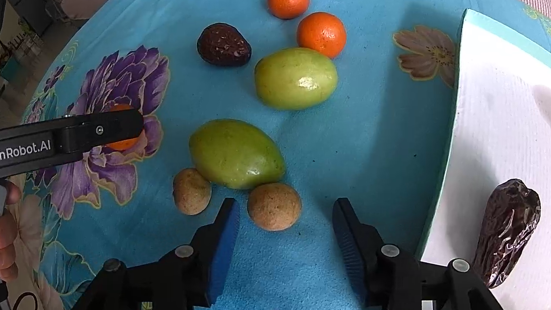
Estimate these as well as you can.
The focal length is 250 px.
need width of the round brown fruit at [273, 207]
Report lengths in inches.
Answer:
1.0 inches
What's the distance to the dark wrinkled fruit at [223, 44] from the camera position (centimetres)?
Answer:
16.9 centimetres
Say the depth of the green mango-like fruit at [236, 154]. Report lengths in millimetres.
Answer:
119 millimetres
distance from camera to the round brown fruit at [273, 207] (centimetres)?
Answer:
11.2 centimetres
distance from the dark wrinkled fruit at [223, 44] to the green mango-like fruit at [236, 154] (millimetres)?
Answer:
94 millimetres
